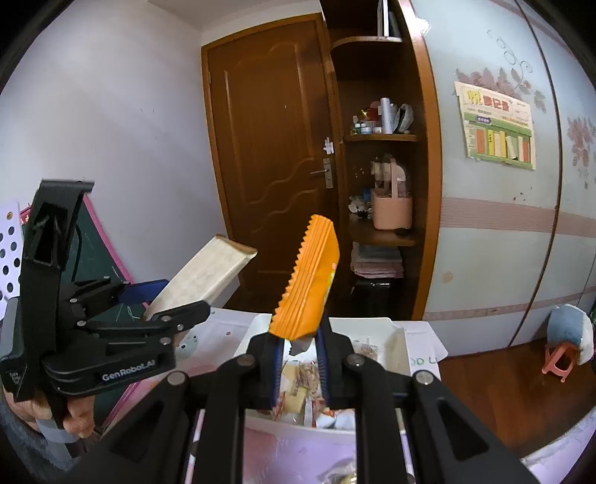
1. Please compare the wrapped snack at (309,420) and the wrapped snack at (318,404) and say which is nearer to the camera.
It looks like the wrapped snack at (309,420) is nearer.
